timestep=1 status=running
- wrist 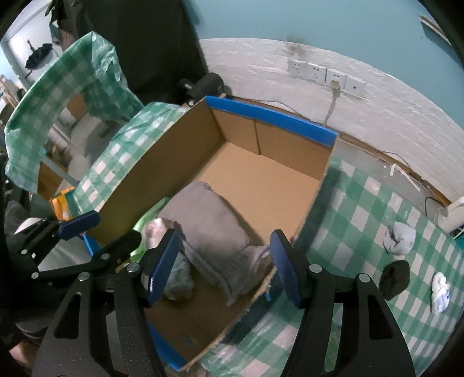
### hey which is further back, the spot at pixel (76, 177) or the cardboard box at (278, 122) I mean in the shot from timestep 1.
The spot at pixel (76, 177).

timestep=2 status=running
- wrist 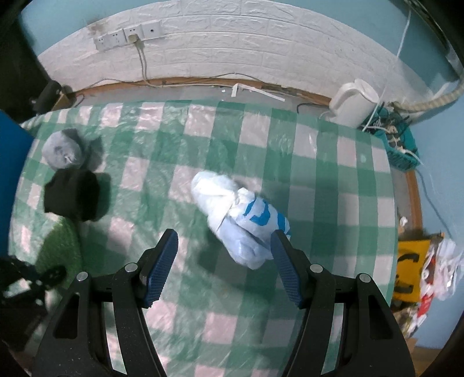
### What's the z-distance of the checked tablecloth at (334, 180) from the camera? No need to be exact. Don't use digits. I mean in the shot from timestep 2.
One hundred seventy-six millimetres.

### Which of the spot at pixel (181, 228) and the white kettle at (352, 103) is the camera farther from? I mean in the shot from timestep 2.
The white kettle at (352, 103).

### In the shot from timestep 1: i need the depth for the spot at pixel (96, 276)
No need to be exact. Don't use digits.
Eighty-three millimetres.

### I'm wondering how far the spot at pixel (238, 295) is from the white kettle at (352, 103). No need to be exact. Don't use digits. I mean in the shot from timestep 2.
Six hundred eighty-nine millimetres.

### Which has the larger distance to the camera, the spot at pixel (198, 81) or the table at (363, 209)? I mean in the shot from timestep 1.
The spot at pixel (198, 81).

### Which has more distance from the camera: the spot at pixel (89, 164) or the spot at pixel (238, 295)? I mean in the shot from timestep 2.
The spot at pixel (89, 164).

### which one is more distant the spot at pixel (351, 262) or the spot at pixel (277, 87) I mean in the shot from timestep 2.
The spot at pixel (277, 87).

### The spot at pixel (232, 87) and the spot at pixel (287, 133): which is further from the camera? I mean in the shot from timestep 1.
The spot at pixel (232, 87).

